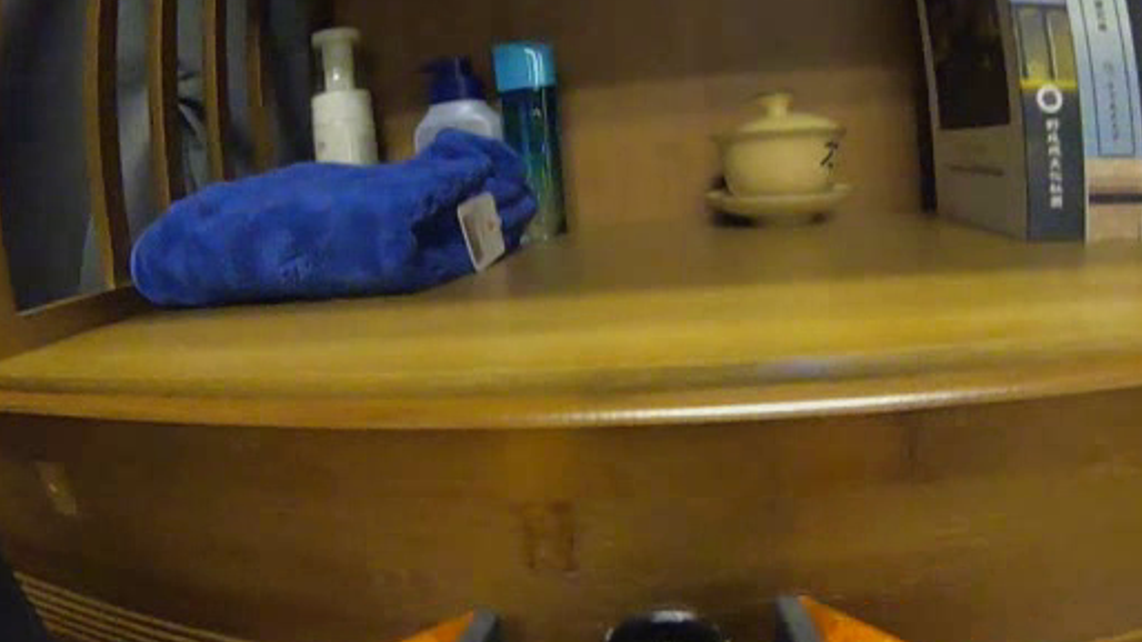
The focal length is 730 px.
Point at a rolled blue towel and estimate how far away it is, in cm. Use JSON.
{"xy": [325, 227], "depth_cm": 28.7}
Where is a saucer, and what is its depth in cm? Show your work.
Location: (780, 212)
Endpoints: (714, 207), (838, 202)
Span in the image = √((838 − 714)² + (207 − 202)²) = 124 px
Real span ≈ 7.6 cm
Distance from the camera = focal length × real span / span in the image = 730 × 7.6 / 124 = 44.7 cm
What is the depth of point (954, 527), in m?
0.160
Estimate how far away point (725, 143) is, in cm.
43.0
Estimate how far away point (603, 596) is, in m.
0.168
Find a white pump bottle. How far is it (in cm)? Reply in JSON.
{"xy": [343, 98], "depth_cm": 47.6}
